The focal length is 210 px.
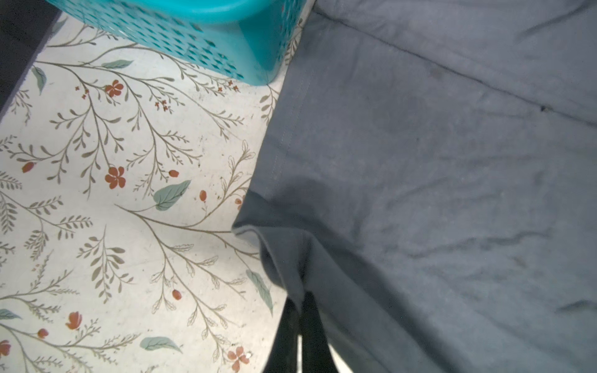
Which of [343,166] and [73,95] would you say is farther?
[73,95]

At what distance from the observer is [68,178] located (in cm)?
17.6

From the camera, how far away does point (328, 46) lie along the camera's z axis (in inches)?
7.06

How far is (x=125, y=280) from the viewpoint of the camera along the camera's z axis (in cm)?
16.1

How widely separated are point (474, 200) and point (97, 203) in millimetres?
295

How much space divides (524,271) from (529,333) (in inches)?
1.45

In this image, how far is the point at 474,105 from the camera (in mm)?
165

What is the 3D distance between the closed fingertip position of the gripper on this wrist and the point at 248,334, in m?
0.083

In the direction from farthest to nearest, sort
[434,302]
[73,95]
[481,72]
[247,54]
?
[73,95], [481,72], [434,302], [247,54]

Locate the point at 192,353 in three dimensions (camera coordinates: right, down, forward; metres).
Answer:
(-0.077, 0.113, 0.151)

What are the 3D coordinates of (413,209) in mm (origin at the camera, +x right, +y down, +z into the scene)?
(85, 16, 155)

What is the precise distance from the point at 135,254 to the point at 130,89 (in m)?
0.133

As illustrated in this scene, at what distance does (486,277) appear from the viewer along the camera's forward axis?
0.146m

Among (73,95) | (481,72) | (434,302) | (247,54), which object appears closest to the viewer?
(247,54)

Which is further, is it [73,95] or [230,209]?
[73,95]

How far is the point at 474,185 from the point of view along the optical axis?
6.13 inches

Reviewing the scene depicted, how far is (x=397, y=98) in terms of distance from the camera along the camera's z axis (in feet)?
0.554

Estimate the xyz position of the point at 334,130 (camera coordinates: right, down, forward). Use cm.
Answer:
(2.9, -4.2, 16.8)

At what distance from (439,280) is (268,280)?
0.122 m

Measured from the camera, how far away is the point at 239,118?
176 millimetres

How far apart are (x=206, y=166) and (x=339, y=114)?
115 mm

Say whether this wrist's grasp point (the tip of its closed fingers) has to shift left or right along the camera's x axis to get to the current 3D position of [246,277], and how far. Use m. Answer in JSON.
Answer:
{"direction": "left", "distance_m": 0.038}

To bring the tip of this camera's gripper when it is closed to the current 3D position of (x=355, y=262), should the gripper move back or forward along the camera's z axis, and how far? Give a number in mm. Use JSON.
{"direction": "forward", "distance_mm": 57}

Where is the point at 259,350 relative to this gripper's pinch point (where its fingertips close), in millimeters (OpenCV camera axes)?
(-27, 58, 55)

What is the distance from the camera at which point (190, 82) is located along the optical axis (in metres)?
0.183

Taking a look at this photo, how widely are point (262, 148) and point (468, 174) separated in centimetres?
15.8

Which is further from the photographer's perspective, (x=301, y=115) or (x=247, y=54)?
(x=301, y=115)
